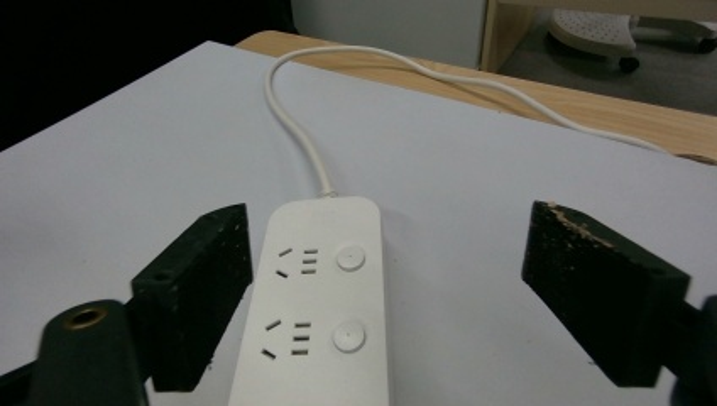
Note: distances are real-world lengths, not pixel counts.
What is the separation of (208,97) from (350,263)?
0.321 m

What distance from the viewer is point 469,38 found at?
1.332 m

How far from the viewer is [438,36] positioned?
138.1 cm

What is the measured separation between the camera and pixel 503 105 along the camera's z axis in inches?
13.68

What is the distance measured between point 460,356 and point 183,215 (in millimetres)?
220

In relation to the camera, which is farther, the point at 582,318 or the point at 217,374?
the point at 217,374

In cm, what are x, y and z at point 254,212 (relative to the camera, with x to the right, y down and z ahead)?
(-7.7, 0.7, 27.5)

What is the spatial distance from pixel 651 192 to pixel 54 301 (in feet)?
1.314

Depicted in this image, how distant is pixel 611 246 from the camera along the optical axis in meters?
0.075

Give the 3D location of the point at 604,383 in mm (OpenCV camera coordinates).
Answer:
(114, 83, 168)

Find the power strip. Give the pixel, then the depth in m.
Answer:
(317,296), 0.180 m

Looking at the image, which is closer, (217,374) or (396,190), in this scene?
(217,374)

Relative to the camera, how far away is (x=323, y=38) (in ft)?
5.334

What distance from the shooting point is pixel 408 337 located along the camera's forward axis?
7.64 inches

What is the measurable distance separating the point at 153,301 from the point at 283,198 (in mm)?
220

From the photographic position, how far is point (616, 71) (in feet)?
4.645

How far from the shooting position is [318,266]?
193mm

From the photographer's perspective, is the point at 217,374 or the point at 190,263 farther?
the point at 217,374
